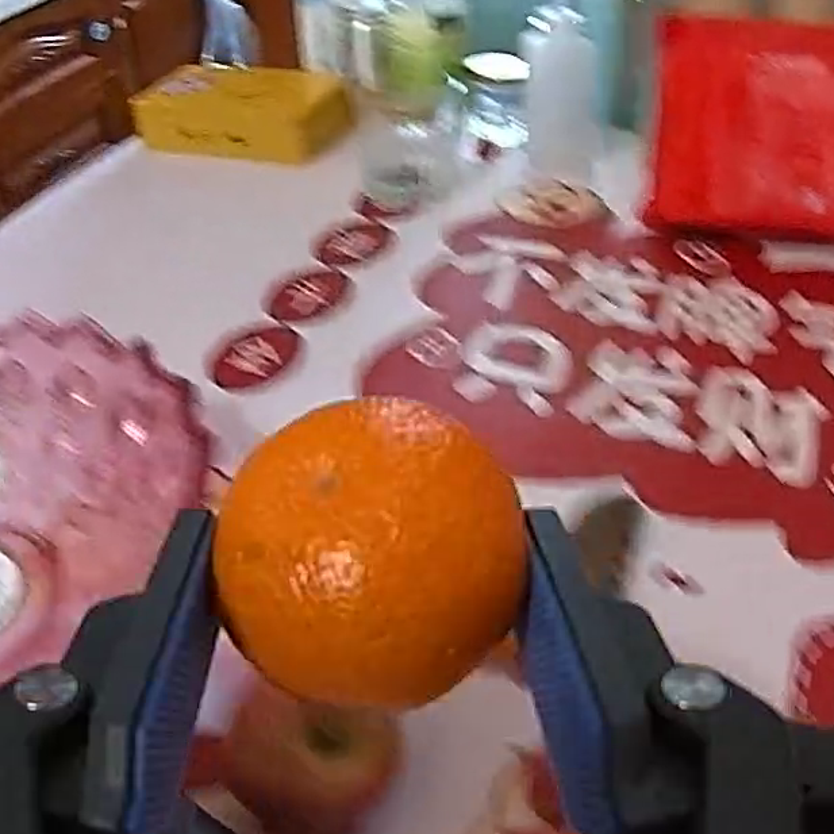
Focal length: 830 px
[request] Hmm, which would you say is smaller in real life, the orange at (373,533) or the red pack?
A) the orange
B) the red pack
[reply] A)
[request] With the camera as the reference point, is the apple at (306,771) farther or closer than the red pack?
A) farther
B) closer
[reply] B)
[request] The apple stays put; if you carried the red pack there, would you move it right or left across the image?
A) right
B) left
[reply] B)
[request] Seen from the camera, does the orange at (373,533) have to move closer or farther to get over to the apple?
A) farther
B) closer
[reply] A)
